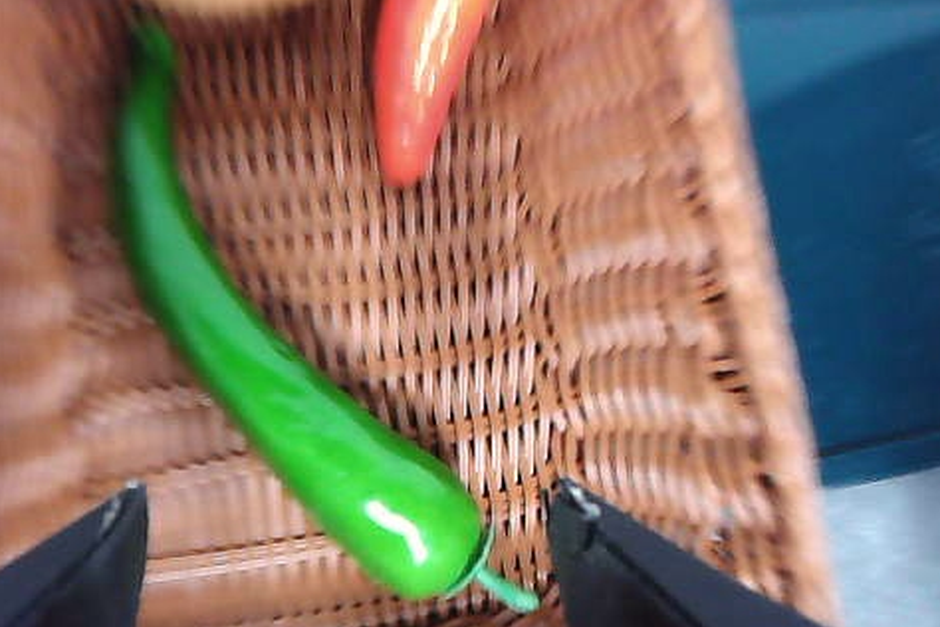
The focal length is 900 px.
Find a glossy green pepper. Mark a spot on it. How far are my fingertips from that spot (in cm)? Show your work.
Where the fingertips would meet: pixel (351, 512), depth ≈ 13.3 cm
Glossy green pepper: pixel (278, 389), depth ≈ 21.6 cm
Forward = object depth - fingertip depth = 21.6 - 13.3 = 8.3 cm
Right of the fingertips ≈ -1.8 cm
Down from the fingertips ≈ -1.3 cm
Distance = sqrt(forward^2 + right^2 + down^2) = sqrt(8.3^2 + (-1.8)^2 + (-1.3)^2) = 8.6 cm
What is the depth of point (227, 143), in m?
0.255
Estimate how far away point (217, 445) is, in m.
0.241
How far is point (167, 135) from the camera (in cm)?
24.1
